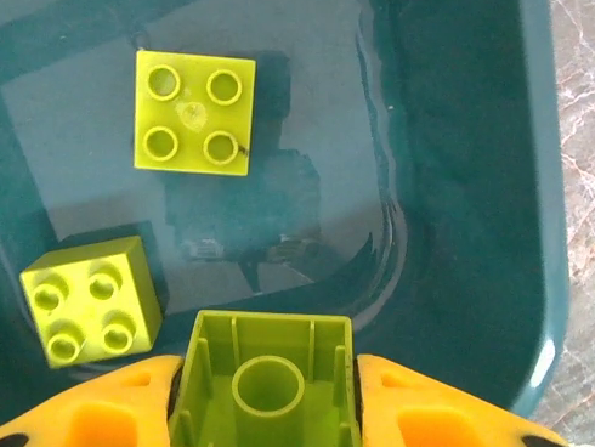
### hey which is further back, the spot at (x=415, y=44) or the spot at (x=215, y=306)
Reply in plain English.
It would be the spot at (x=215, y=306).

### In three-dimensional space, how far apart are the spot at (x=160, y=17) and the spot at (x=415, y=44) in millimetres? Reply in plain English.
It comes to 74 mm.

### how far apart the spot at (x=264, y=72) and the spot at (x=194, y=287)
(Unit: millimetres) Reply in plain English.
They're about 74 mm apart.

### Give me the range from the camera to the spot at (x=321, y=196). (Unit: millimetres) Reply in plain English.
Around 155 mm.

